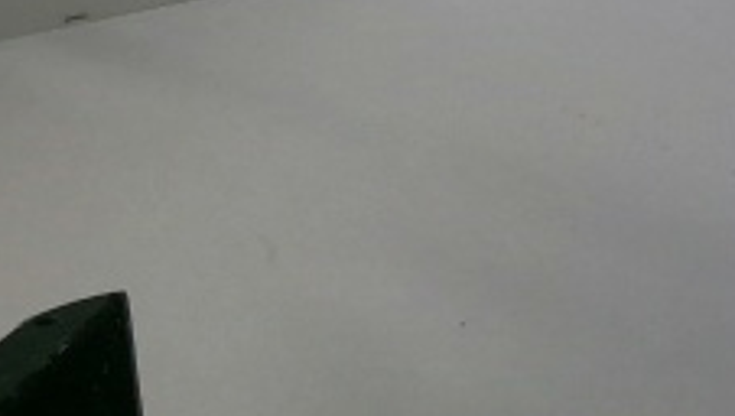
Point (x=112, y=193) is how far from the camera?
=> ~19.8 cm
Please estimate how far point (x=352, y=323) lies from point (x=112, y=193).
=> ~8.5 cm
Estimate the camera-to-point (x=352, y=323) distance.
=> ~15.5 cm
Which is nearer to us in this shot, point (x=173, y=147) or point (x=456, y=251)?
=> point (x=456, y=251)
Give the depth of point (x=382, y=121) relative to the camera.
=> ~20.0 cm
